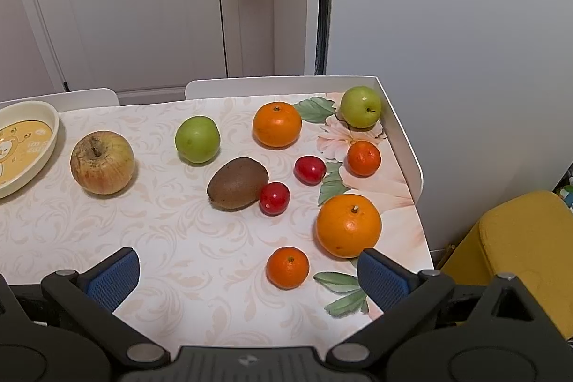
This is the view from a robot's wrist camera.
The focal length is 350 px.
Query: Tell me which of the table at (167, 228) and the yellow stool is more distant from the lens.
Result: The yellow stool.
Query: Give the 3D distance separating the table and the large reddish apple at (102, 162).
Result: 9.7 cm.
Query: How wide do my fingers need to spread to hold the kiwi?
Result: 6.6 cm.
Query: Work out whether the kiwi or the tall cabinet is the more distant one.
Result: The tall cabinet.
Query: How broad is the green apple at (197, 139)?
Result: 5.1 cm.
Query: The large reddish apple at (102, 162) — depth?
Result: 34.5 cm.
